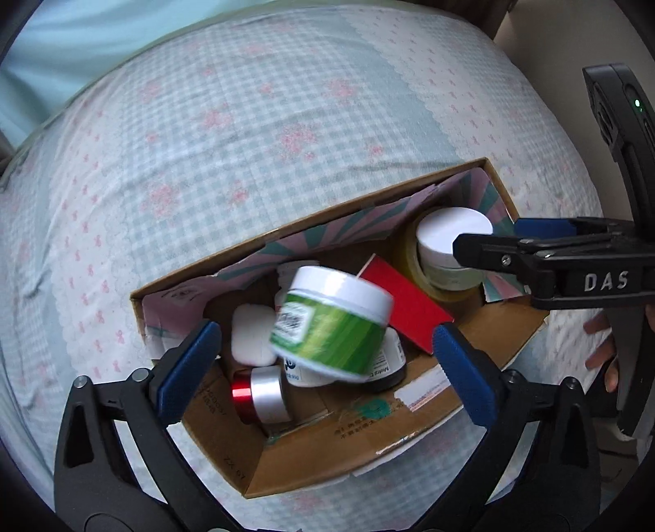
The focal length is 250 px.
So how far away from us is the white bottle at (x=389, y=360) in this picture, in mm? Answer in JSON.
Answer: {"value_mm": 182}
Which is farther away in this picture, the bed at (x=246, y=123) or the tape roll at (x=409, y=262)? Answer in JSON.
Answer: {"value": "bed"}
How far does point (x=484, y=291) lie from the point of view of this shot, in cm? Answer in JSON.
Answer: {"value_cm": 24.5}
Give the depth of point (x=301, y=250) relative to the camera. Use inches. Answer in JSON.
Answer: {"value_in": 7.6}
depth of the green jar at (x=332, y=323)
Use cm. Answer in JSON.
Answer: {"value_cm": 14.5}
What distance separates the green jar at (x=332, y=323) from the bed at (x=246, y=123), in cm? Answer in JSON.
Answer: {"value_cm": 24.2}
